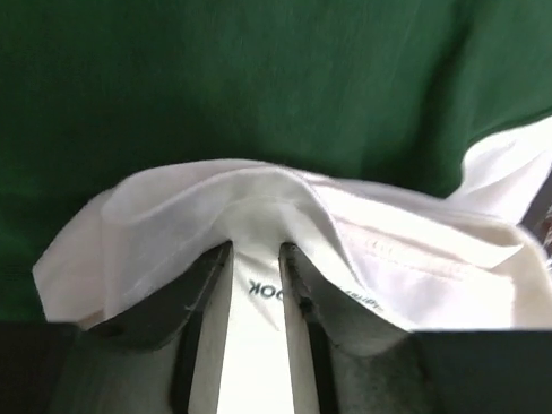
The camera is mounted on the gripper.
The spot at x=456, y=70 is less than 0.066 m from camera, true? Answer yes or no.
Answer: No.
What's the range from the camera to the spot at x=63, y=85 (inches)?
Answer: 4.4 in.
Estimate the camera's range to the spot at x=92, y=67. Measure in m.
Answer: 0.112 m.
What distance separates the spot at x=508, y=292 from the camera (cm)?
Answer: 18.6 cm.
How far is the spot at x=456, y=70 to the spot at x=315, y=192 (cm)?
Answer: 6.7 cm.
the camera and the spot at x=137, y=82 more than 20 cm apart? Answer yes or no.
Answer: No.
